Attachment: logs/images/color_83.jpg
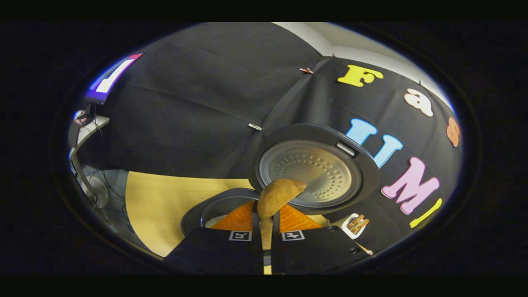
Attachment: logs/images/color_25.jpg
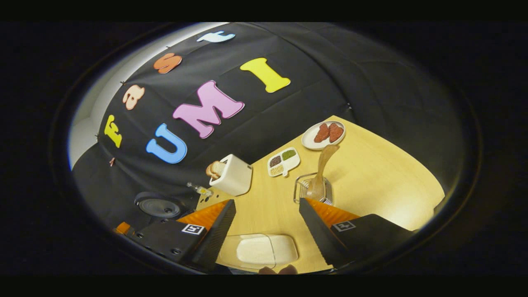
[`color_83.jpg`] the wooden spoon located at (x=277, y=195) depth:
11.2 centimeters.
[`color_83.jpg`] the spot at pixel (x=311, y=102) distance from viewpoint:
66.2 centimeters.
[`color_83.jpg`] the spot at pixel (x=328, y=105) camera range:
63.6 centimeters.
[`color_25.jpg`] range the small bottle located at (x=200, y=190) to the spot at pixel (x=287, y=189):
65.3 centimeters.
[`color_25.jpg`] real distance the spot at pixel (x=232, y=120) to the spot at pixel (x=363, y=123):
91.6 centimeters.
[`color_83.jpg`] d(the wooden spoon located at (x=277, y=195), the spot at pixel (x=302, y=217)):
3.4 centimeters.
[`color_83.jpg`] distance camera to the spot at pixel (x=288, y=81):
66.5 centimeters.
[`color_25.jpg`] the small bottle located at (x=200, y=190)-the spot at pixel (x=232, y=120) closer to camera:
The spot at pixel (x=232, y=120).
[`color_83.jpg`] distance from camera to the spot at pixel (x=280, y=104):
72.4 centimeters.
